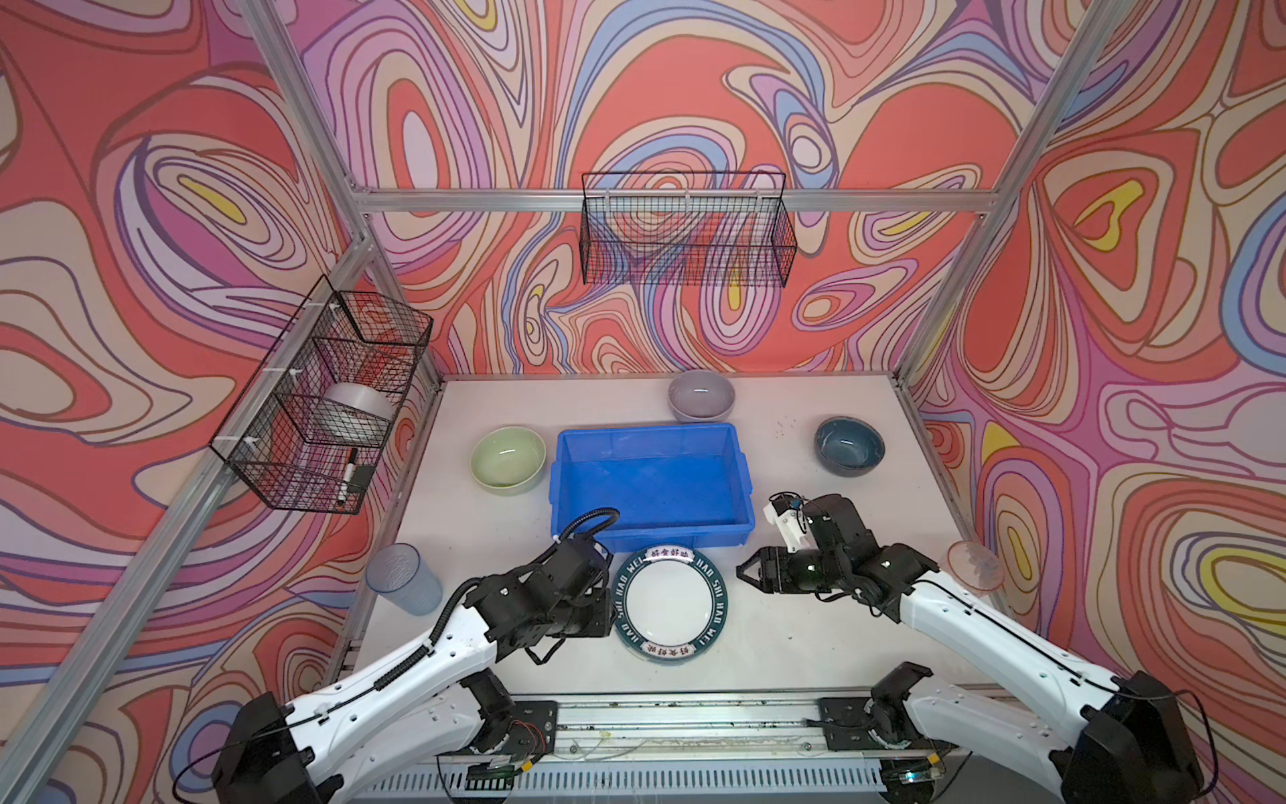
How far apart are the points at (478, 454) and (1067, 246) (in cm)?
110.8
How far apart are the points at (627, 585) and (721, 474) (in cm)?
33.9
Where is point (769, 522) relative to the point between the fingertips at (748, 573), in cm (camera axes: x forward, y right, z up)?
-3.2, 2.7, 9.0
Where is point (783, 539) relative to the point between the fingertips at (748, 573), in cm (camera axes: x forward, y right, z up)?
-7.0, 3.8, 7.3
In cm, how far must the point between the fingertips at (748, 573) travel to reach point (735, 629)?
11.6
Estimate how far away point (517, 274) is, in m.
1.070
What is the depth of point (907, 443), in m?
1.134
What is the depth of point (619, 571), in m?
0.869
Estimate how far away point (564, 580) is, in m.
0.592
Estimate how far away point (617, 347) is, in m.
1.225
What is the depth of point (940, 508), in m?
1.018
